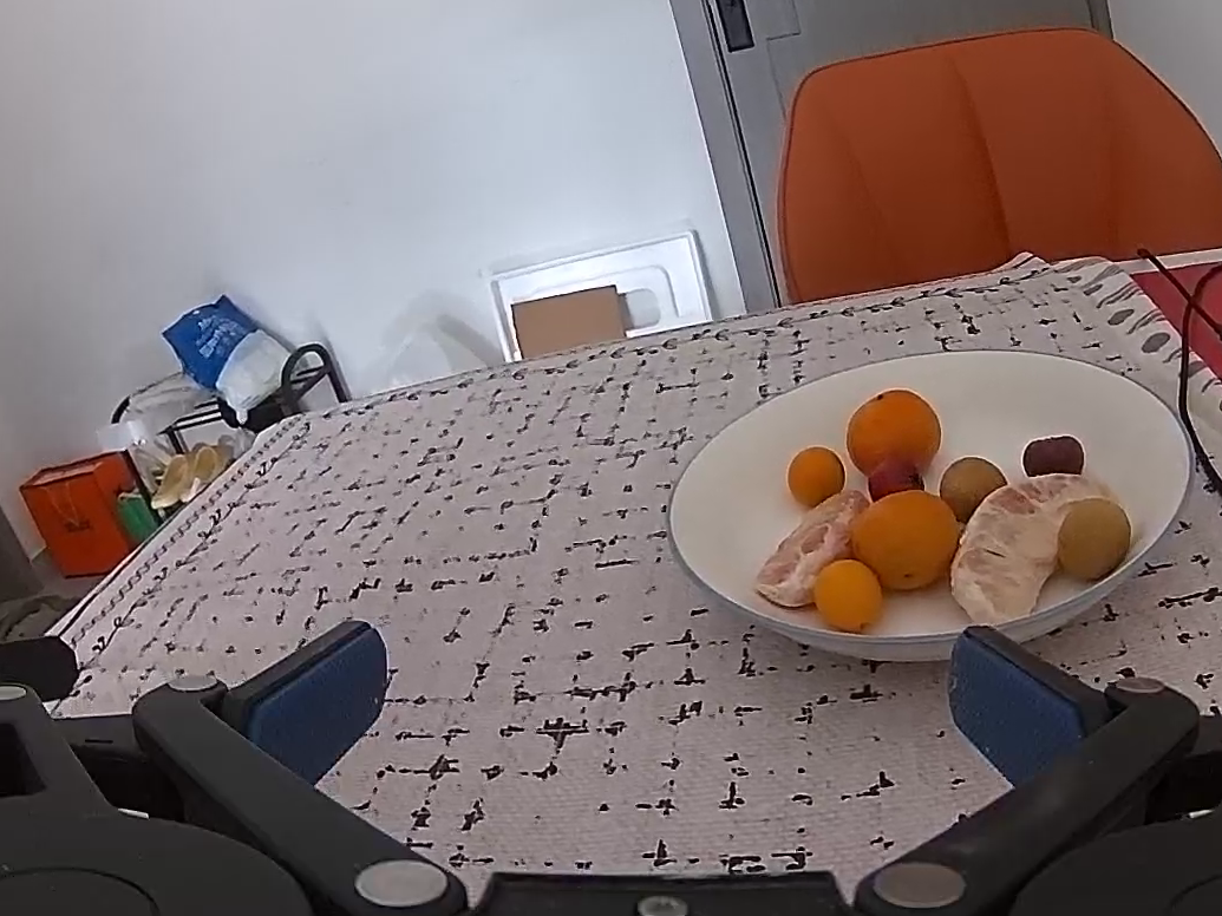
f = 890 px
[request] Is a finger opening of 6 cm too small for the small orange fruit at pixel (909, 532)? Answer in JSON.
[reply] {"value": false}
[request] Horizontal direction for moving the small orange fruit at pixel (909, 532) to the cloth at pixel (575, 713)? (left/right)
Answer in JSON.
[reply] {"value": "left"}
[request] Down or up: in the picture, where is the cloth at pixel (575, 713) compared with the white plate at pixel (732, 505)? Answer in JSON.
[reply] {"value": "down"}
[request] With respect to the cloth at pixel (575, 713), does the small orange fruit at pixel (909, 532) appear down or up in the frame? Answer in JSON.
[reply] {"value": "up"}
